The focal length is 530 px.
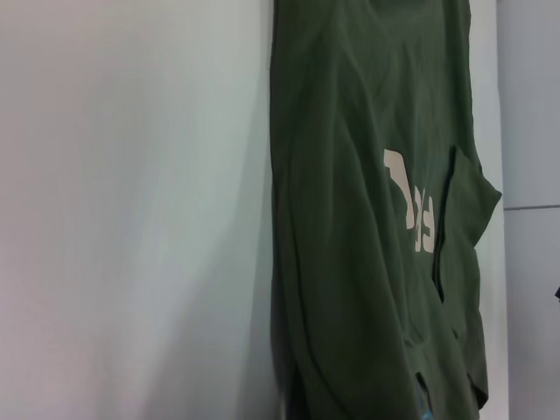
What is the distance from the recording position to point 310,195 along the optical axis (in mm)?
211

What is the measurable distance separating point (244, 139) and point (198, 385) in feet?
0.278

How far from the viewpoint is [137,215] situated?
0.142 meters

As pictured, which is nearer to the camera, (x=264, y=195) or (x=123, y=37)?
(x=123, y=37)

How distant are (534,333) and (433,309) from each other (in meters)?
0.544

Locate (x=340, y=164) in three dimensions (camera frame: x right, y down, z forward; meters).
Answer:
(0.028, -0.021, 0.225)

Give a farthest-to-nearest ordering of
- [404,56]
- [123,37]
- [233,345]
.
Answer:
1. [404,56]
2. [233,345]
3. [123,37]

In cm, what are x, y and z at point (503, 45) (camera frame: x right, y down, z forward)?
(39.5, -28.9, 92.8)

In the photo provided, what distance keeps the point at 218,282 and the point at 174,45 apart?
0.243 feet

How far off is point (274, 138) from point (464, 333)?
33.7 centimetres

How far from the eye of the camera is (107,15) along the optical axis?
13.7 centimetres

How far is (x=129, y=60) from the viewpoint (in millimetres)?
143

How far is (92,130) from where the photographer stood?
0.427 feet

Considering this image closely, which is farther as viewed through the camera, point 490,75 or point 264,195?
point 490,75

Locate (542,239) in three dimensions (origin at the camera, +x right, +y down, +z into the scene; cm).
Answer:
(42.0, 4.1, 84.5)

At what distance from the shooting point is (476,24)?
71.2 centimetres

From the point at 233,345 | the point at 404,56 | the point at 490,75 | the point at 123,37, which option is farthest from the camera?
the point at 490,75

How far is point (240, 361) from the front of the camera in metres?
0.181

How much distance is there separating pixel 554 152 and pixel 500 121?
97 millimetres

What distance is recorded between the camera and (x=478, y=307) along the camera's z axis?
1.733 feet

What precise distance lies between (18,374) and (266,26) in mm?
154

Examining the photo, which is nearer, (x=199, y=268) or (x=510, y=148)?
(x=199, y=268)

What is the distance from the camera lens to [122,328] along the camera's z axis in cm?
13.5
